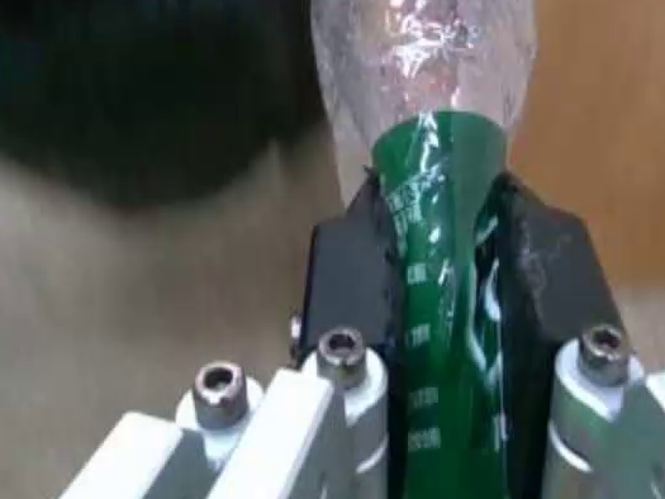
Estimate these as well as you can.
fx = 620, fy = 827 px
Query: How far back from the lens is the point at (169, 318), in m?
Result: 0.511 m
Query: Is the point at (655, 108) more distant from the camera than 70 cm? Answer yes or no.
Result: No
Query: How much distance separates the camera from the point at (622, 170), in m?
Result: 0.510 m
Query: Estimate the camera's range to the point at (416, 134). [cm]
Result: 11.8 cm
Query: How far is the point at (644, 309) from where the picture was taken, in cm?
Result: 59.0 cm
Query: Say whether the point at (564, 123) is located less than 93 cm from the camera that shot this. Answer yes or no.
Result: Yes
